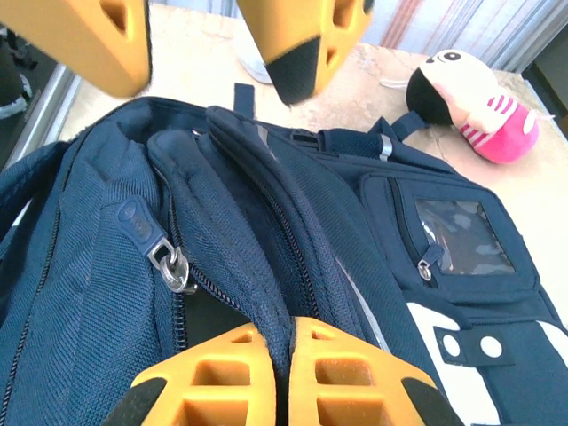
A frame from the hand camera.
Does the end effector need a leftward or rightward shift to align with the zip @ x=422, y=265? right
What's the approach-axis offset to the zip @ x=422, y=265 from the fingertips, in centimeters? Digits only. 16.2
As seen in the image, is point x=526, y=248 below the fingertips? no
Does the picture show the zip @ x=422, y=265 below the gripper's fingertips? no
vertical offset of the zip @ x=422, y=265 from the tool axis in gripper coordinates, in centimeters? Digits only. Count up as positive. -9.2
